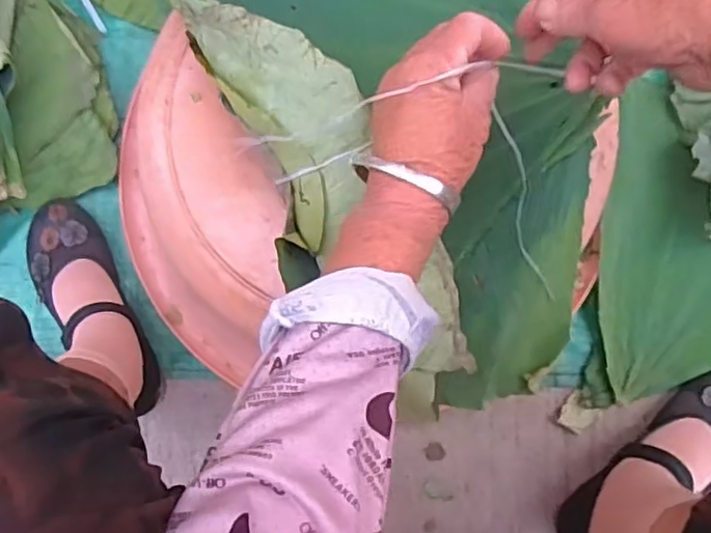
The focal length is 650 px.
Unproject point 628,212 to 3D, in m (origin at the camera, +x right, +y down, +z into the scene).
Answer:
(0.255, -0.048, 0.675)

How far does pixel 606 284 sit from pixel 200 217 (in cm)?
39.7

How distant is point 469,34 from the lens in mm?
370

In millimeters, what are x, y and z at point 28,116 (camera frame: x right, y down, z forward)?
(-337, -153, 647)

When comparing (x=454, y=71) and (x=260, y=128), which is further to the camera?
(x=260, y=128)

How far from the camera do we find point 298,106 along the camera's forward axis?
1.412 feet

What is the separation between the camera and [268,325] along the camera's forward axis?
342 mm

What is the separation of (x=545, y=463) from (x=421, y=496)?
125 mm

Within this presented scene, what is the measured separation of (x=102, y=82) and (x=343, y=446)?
20.16 inches

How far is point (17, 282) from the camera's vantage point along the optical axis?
0.637 m

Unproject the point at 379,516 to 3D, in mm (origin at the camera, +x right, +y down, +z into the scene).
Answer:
(10, 118, 301)

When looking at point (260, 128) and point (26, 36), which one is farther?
point (26, 36)

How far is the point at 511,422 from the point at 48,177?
530 mm

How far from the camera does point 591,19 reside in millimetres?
373

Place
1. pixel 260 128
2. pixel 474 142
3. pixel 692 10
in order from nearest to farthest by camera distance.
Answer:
pixel 692 10 → pixel 474 142 → pixel 260 128

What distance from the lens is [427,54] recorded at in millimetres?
361

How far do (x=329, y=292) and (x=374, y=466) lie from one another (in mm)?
87

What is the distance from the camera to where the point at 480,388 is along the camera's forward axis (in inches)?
19.44

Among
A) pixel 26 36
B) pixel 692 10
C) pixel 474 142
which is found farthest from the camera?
pixel 26 36

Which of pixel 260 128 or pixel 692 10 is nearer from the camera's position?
pixel 692 10

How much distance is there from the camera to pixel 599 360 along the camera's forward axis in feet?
2.177

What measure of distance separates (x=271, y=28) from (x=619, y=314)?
1.430ft

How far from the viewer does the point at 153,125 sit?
1.657 feet
